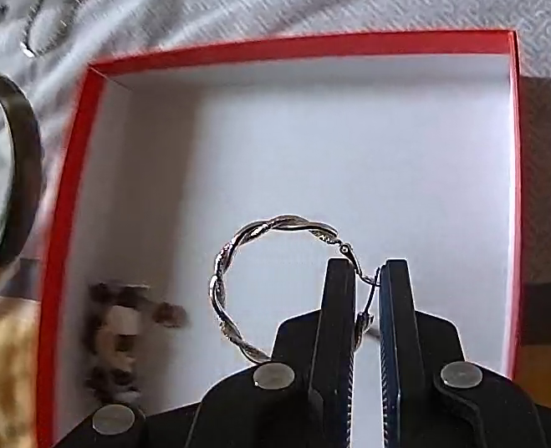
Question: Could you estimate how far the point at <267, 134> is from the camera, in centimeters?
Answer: 23.5

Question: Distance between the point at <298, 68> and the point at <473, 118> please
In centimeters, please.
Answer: 7.8

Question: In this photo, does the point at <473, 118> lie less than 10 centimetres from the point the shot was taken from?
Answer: No.

